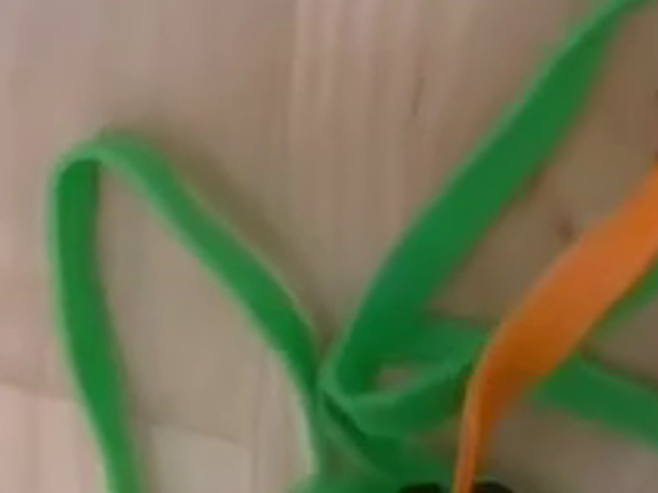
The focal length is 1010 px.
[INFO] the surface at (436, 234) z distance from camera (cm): 10.0
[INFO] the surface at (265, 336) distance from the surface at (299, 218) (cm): 1.3
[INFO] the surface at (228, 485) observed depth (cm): 12.0
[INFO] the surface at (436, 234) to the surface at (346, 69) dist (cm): 1.8
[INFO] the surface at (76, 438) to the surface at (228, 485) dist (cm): 2.0
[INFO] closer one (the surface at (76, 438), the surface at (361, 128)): surface at (361, 128)
